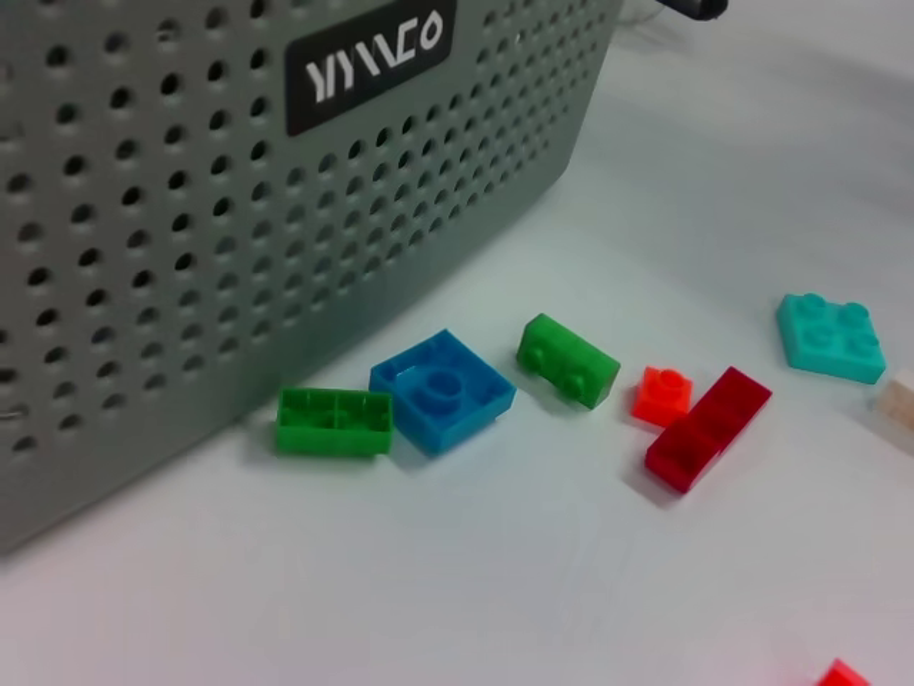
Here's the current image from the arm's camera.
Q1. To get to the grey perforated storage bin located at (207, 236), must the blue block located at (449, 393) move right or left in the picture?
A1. Left.

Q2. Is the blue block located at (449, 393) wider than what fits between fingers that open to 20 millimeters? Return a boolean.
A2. True

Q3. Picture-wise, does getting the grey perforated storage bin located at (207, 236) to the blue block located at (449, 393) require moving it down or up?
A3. Down.

